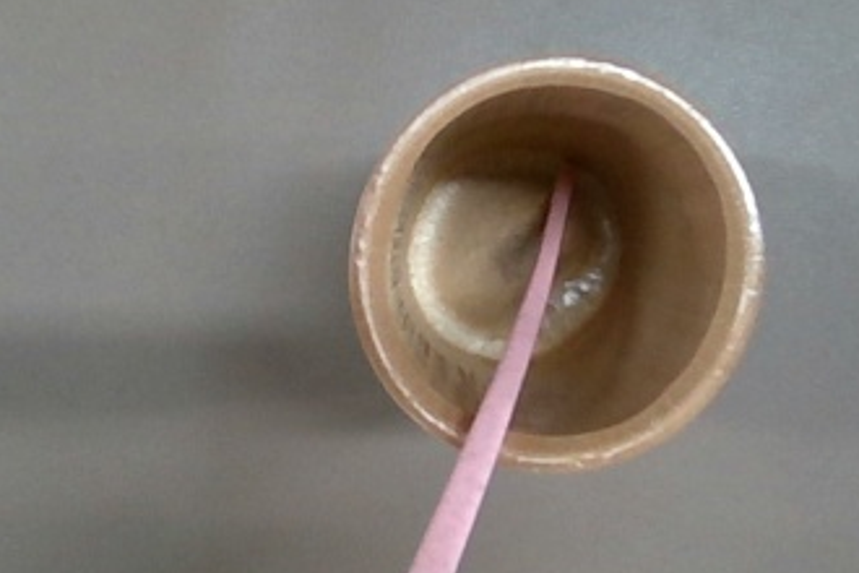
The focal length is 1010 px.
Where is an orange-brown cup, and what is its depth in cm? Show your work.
Location: (704, 326)
Endpoints: (363, 193), (747, 332)
Size in the image = √((747 − 363)² + (332 − 193)²) = 408 px
Real size ≈ 8.0 cm
Depth = focal length × real size ÷ size in the image = 1010 × 8.0 ÷ 408 = 19.8 cm
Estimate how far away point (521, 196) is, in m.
0.278
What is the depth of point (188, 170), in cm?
32.1
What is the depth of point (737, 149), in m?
0.314
